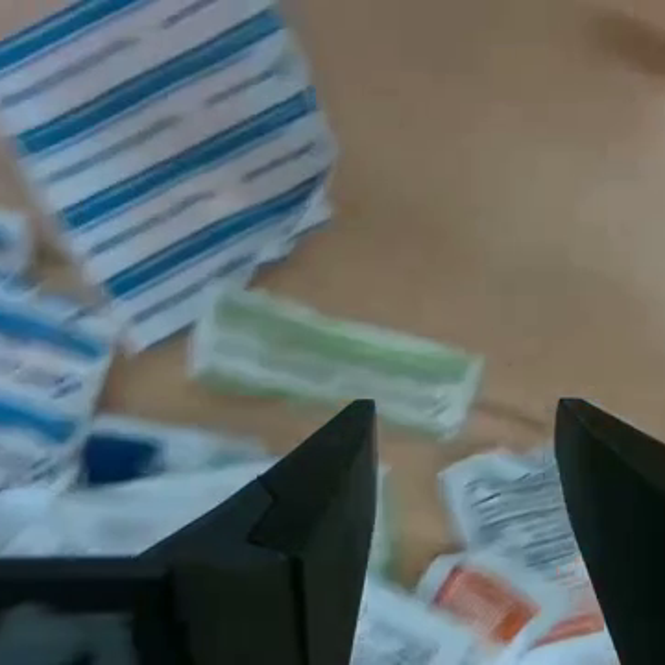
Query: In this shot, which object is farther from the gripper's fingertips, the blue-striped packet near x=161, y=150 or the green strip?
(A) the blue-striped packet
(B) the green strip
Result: A
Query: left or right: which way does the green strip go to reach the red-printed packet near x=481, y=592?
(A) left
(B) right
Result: B
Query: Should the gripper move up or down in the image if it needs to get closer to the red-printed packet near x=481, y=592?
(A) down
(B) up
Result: A
